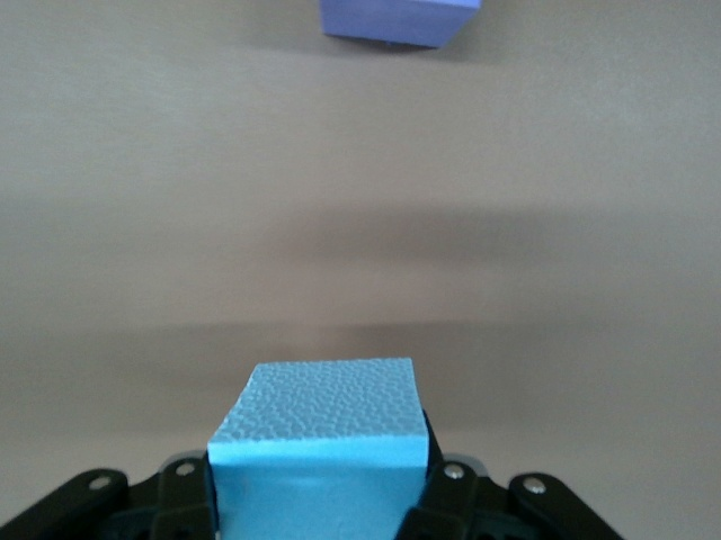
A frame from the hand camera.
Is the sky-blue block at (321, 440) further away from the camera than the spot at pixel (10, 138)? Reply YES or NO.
NO
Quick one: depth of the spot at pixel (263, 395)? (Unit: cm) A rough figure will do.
It's 15 cm away.
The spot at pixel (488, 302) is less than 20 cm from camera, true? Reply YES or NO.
NO
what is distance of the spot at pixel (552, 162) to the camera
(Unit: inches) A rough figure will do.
The camera is 9 in from the spot at pixel (552, 162).
